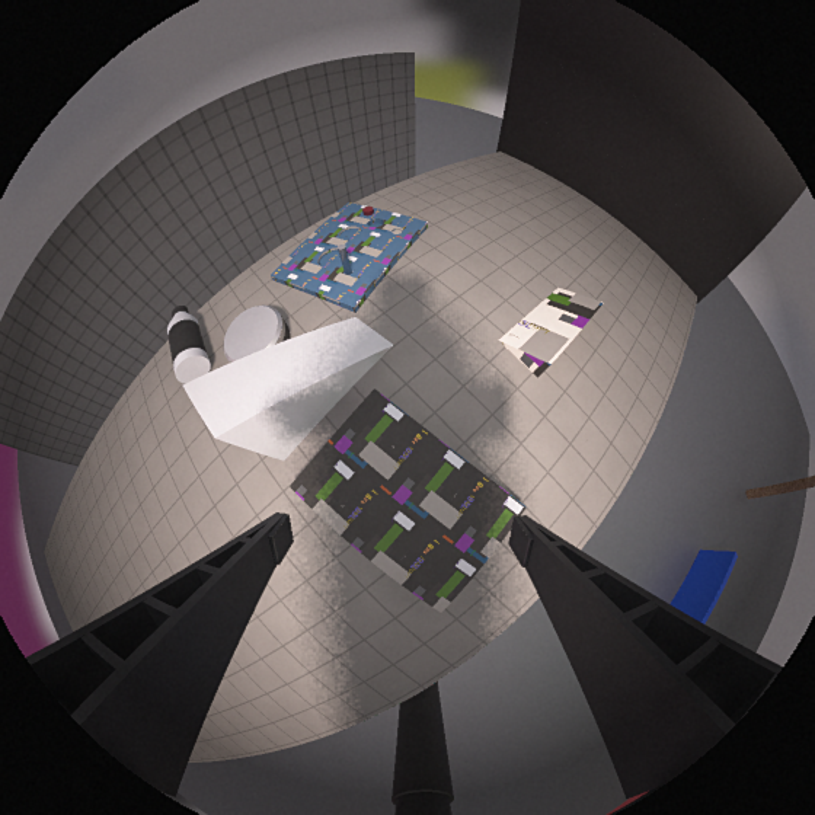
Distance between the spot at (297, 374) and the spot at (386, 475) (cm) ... 12.2 cm
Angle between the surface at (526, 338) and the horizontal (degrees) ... 30°
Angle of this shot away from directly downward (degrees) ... 17°
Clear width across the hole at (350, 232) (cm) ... 3.5 cm
